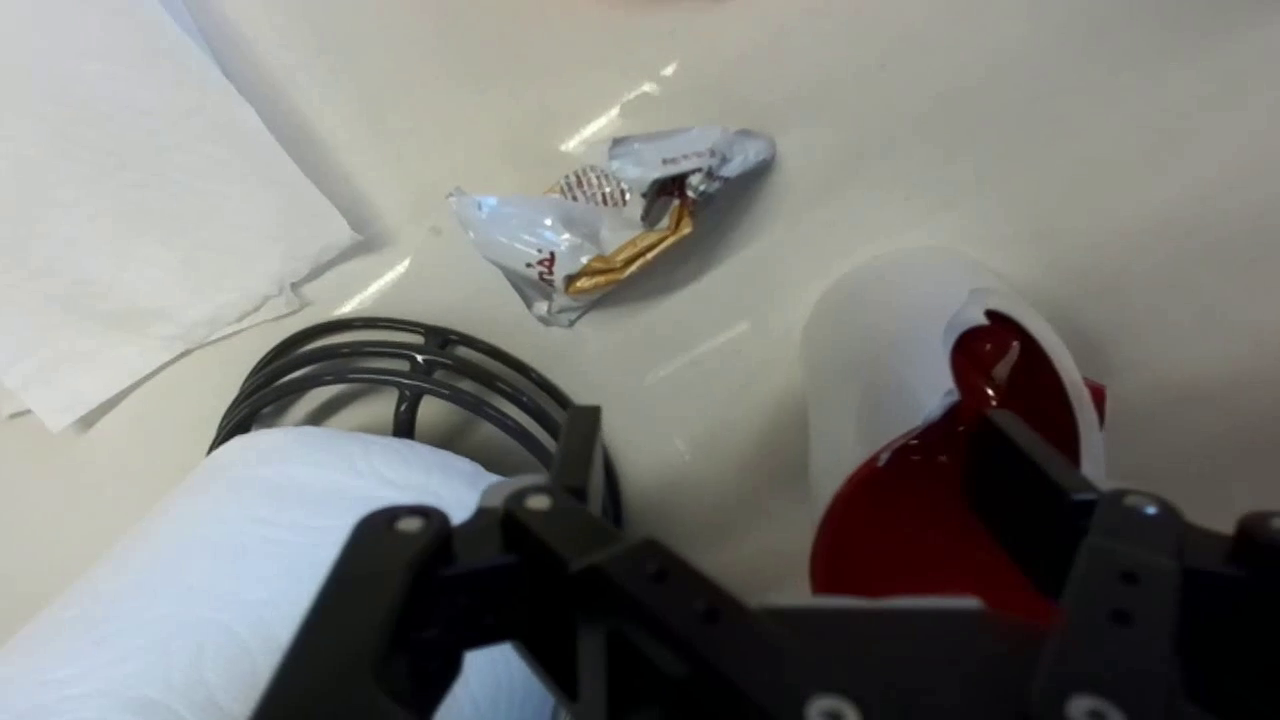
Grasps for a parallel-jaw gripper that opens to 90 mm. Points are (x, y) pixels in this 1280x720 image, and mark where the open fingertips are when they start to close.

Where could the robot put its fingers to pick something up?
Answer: [[593, 89], [665, 284]]

